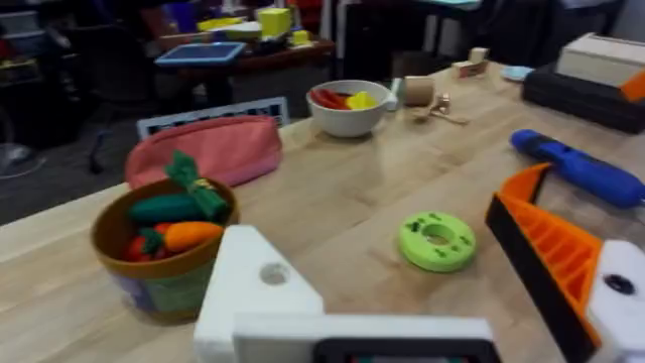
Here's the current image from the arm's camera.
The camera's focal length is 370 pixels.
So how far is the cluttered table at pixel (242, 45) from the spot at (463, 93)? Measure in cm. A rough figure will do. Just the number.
100
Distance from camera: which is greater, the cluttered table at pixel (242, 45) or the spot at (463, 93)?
cluttered table at pixel (242, 45)
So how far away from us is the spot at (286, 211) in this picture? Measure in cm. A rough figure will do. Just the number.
52
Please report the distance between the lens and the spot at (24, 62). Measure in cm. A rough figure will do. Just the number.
245
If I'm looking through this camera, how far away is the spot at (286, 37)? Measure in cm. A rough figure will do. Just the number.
158
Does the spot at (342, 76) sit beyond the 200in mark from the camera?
No
